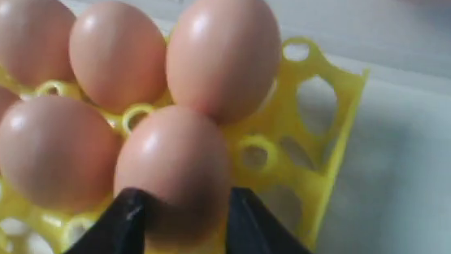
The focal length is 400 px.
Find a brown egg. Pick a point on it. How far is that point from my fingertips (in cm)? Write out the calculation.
Where the fingertips would meet: pixel (187, 215), depth ~ 12.0 cm
Brown egg: pixel (118, 45), depth ~ 15.7 cm
Forward = object depth - fingertip depth = 15.7 - 12.0 = 3.7 cm
Right of the fingertips ~ -2.7 cm
Down from the fingertips ~ -5.7 cm
Straight-line distance = sqrt(forward**2 + right**2 + down**2) = sqrt(3.7**2 + (-2.7)**2 + (-5.7)**2) = 7.3 cm
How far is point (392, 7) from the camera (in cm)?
15.9
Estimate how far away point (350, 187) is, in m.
0.170
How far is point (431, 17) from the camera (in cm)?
15.6
